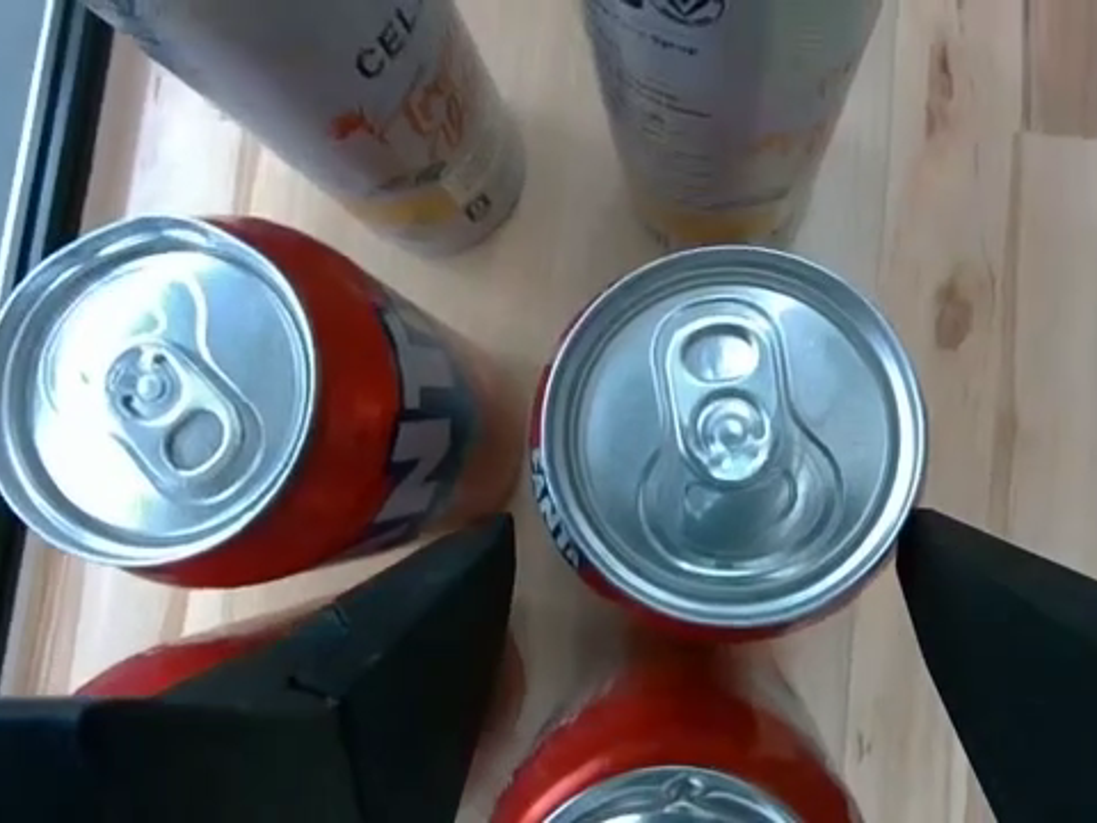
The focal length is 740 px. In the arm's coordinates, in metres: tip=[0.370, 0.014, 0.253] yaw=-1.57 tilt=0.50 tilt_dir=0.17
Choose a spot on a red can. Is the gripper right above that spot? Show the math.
Red can: pixel (684, 741)
Where the gripper would land: (715, 546)
Gap right in the image ≈ -0.005 m
Gap up in the image ≈ -0.028 m
Image right, in the arm's axes = (cos(yaw), sin(yaw)) = (cos(-1.57), sin(-1.57)) = (0.001, -1.000)
Image up, in the arm's axes = (-sin(yaw), cos(yaw)) = (1.000, 0.001)
Move = gap right × image right + gap up × image up = -0.005 × (0.001, -1.000) + (-0.028) × (1.000, 0.001) = (-0.028, 0.005) m
Target = tip + move = (0.370, 0.014) + (-0.028, 0.005) = (0.342, 0.019) m
Distance to move = √((-0.028)² + 0.005²) = 0.028 m
Lined up (within 0.02 m)? 0.028 ≥ 0.02, so no
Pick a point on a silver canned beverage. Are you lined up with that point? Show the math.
Silver canned beverage: pixel (730, 414)
Where the gripper would land: (715, 546)
Gap right in the image ≈ 0.002 m
Gap up in the image ≈ 0.019 m
Image right, in the arm's axes = (cos(yaw), sin(yaw)) = (cos(-1.57), sin(-1.57)) = (0.001, -1.000)
Image up, in the arm's axes = (-sin(yaw), cos(yaw)) = (1.000, 0.001)
Move = gap right × image right + gap up × image up = 0.002 × (0.001, -1.000) + 0.019 × (1.000, 0.001) = (0.019, -0.002) m
Target = tip + move = (0.370, 0.014) + (0.019, -0.002) = (0.389, 0.012) m
Distance to move = √(0.019² + (-0.002)²) = 0.019 m
Lined up (within 0.02 m)? 0.019 < 0.02, so yes
